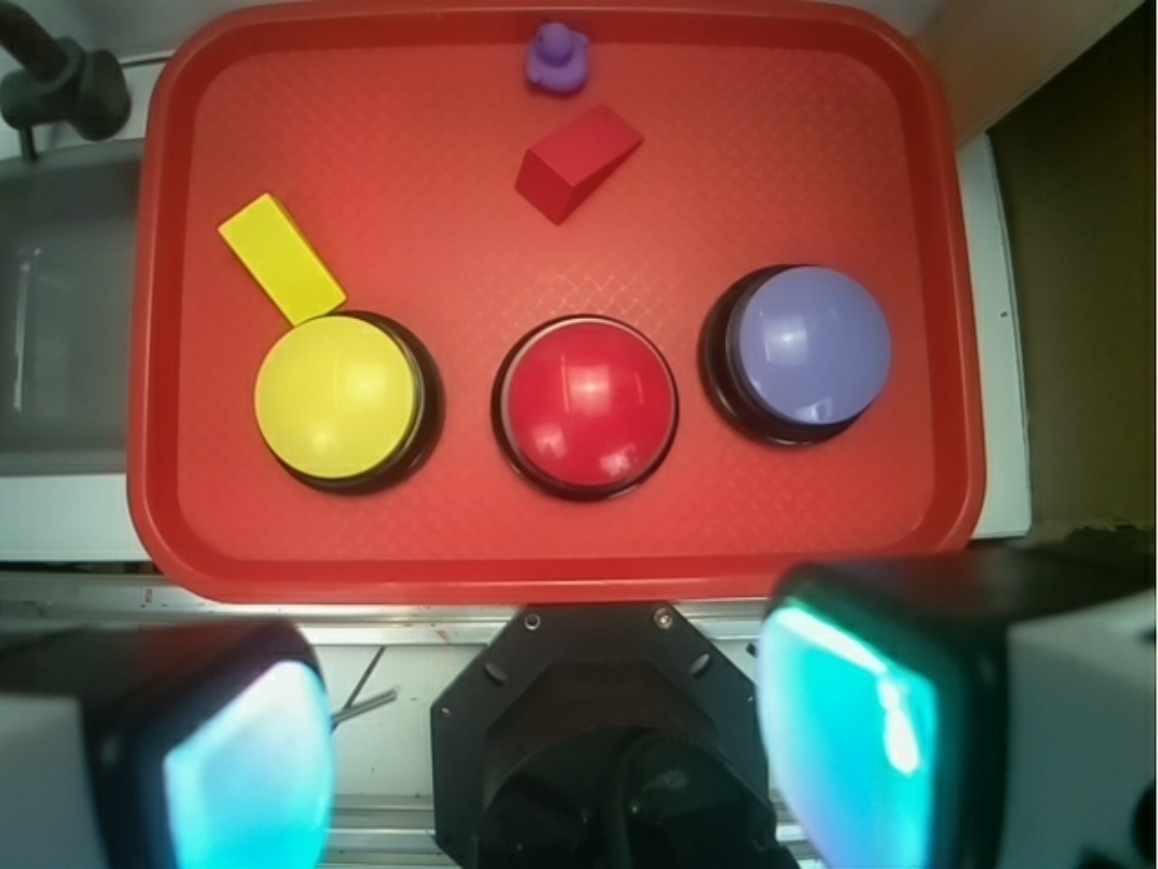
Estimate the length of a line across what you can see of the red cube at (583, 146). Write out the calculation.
Real size ~ 6.3 cm
Opposite edges: (529, 201), (616, 114)
Size in the image = sqrt((616 - 529)**2 + (201 - 114)**2) = 123 px
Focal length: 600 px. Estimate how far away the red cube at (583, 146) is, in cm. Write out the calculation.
Distance from the camera = focal length * real size / size in the image = 600 * 6.3 / 123 = 30.7 cm
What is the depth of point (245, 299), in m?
0.29
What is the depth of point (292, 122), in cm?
30.1
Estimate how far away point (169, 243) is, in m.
0.29
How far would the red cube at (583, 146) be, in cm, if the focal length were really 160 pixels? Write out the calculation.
Distance from the camera = focal length * real size / size in the image = 160 * 6.3 / 123 = 8.2 cm
